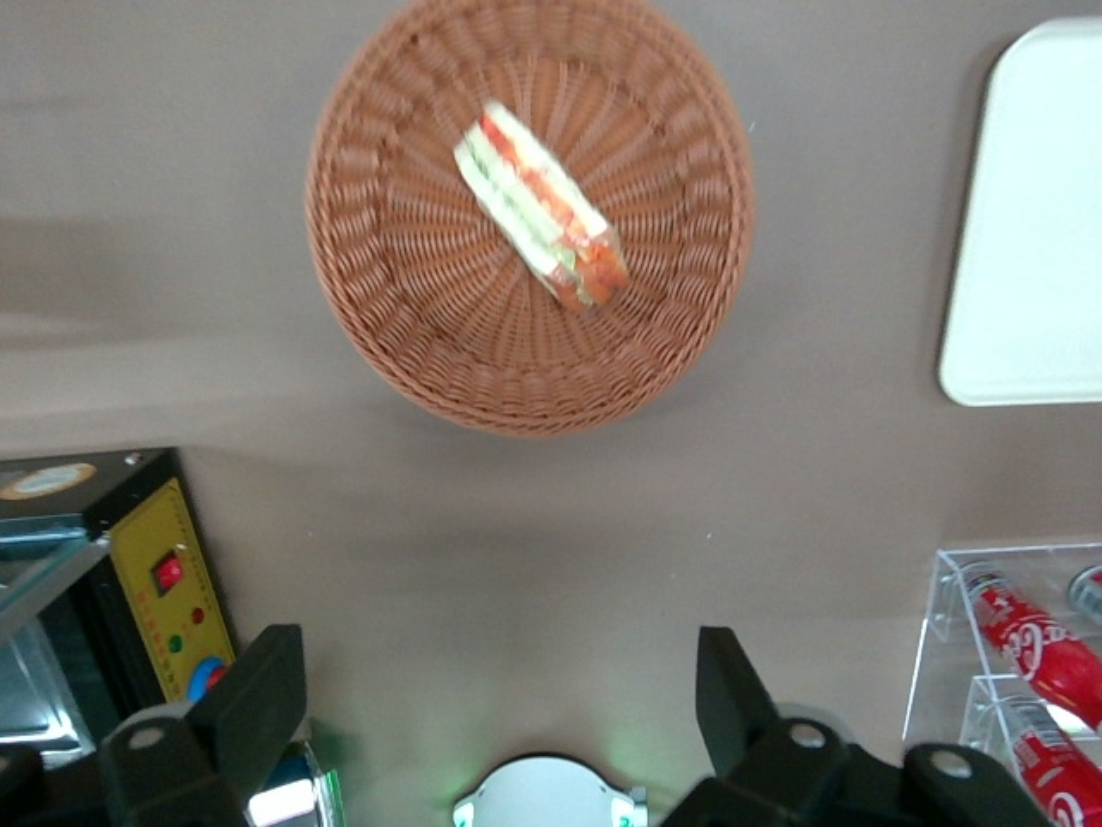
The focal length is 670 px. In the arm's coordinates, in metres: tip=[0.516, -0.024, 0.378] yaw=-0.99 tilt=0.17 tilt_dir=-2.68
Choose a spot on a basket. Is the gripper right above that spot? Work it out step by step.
Basket: pixel (431, 292)
Going straight down, the gripper lands at: (545, 334)
Error right in the picture ≈ -0.085 m
Error up in the picture ≈ 0.033 m
Picture right, in the arm's axes = (cos(yaw), sin(yaw)) = (cos(-0.99), sin(-0.99)) = (0.549, -0.836)
Picture up, in the arm's axes = (-sin(yaw), cos(yaw)) = (0.836, 0.549)
Move = error right × picture right + error up × picture up = -0.085 × (0.549, -0.836) + 0.033 × (0.836, 0.549) = (-0.019, 0.089) m
Target = tip + move = (0.516, -0.024) + (-0.019, 0.089) = (0.497, 0.065) m
Distance to move = √((-0.019)² + 0.089²) = 0.091 m
Lined up (within 0.02 m)? 0.091 ≥ 0.02, so no
